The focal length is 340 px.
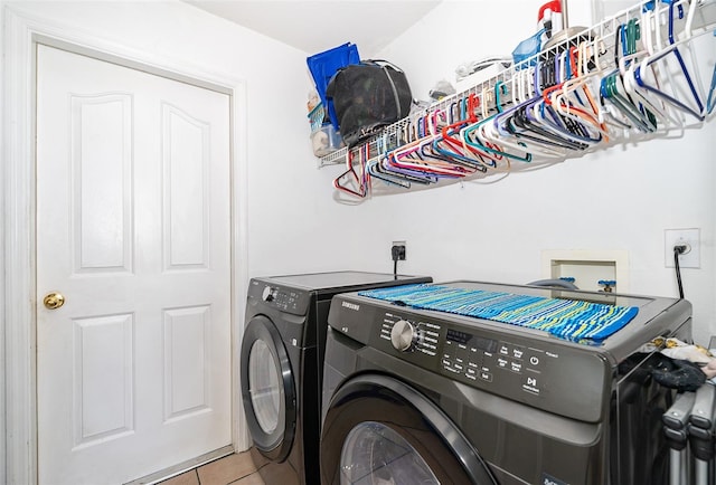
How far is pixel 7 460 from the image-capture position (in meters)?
1.33

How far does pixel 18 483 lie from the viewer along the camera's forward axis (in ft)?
4.44

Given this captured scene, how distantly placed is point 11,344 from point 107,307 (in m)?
0.33

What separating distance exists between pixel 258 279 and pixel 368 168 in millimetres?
736

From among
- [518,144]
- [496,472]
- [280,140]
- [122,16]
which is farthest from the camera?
[280,140]

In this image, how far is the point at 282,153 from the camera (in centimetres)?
205

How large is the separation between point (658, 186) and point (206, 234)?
1921mm

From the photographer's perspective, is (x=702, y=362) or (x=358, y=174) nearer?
(x=702, y=362)

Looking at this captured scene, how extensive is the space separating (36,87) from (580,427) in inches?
84.7

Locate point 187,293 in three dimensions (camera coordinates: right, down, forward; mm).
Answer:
(-892, 266, 1798)

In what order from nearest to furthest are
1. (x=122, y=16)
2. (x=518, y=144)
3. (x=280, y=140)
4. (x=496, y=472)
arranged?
(x=496, y=472), (x=518, y=144), (x=122, y=16), (x=280, y=140)

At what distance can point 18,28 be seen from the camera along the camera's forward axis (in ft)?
4.45

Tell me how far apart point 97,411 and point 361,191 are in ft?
5.48

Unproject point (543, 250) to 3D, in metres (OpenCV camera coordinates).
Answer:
(0.72, 0.03, 1.34)

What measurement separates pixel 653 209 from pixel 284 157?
173 cm

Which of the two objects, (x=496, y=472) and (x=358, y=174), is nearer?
(x=496, y=472)

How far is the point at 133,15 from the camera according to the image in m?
1.60

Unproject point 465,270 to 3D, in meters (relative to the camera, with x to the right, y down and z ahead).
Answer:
(0.51, 0.13, 1.62)

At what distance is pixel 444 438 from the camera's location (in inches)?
24.2

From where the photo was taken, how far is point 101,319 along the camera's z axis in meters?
1.58

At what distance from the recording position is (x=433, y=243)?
1797 mm

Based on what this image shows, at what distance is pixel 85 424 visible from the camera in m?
1.54

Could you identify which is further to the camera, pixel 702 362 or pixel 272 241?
pixel 272 241
